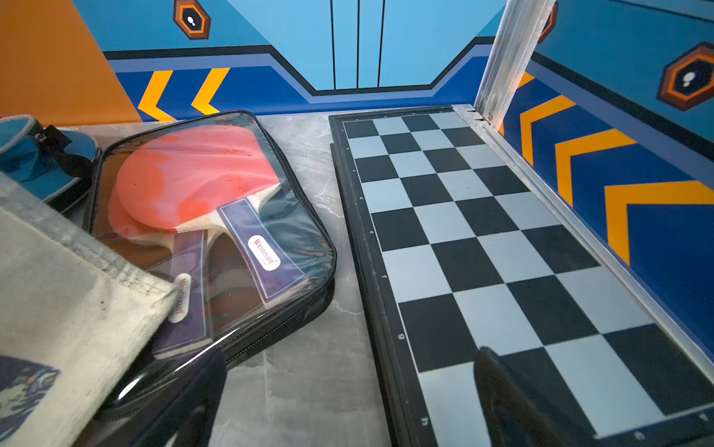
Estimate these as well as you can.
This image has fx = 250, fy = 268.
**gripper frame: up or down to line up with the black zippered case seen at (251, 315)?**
down

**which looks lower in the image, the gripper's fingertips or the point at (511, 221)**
the gripper's fingertips

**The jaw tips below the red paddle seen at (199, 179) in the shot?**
yes

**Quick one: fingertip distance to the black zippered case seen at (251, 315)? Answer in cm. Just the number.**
9.6

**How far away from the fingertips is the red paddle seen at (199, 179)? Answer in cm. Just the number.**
23.4

